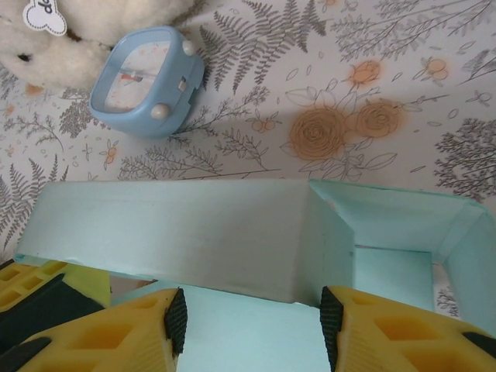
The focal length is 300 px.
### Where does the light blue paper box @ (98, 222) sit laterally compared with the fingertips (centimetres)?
left: 7 centimeters

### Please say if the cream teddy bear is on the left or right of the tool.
left

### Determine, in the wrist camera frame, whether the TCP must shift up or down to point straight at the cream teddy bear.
up

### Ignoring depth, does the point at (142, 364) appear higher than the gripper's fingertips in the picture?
no

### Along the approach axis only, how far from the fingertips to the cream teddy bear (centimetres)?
25 centimeters

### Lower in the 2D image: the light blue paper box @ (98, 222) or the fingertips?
the fingertips

